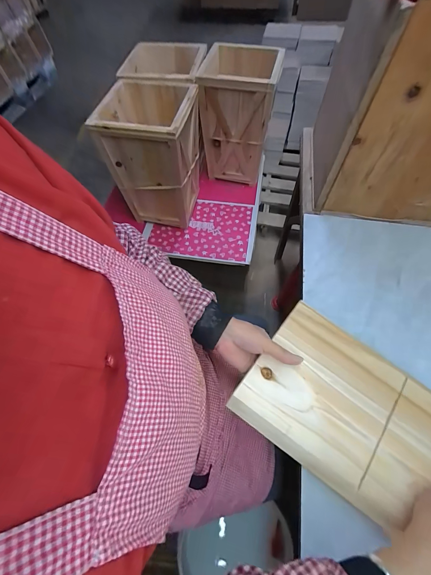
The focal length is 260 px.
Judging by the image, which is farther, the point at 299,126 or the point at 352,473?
the point at 299,126

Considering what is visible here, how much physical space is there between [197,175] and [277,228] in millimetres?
626

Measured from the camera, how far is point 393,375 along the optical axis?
0.413 metres

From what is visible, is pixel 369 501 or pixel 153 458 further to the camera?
pixel 369 501

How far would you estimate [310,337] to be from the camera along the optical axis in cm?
45.0

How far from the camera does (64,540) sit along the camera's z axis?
0.139 meters

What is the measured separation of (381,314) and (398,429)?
0.703 feet

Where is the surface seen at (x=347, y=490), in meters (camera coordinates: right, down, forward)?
(0.179, 0.276, 0.352)

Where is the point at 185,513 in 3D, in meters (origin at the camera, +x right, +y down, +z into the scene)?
(-0.052, 0.387, 0.443)

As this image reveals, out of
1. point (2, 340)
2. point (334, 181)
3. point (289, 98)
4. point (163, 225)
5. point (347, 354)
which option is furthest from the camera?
point (289, 98)

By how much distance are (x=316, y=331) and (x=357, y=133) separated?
1.206 feet

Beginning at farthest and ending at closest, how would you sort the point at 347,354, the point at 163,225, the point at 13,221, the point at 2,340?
the point at 163,225
the point at 347,354
the point at 13,221
the point at 2,340

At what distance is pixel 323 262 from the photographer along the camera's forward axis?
0.565 m

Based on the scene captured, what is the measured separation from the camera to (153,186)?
83.1cm

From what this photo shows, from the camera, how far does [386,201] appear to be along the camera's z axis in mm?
589

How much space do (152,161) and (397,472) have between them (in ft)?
2.779

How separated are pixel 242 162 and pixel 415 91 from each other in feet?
2.189

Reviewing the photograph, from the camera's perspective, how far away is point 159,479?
202mm

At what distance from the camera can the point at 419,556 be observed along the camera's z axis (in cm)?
26.6

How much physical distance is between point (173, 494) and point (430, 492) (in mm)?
338

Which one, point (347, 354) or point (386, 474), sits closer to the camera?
point (386, 474)

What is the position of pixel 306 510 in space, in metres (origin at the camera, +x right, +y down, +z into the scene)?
(0.128, 0.313, 0.363)

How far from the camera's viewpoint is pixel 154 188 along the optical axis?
0.835 metres
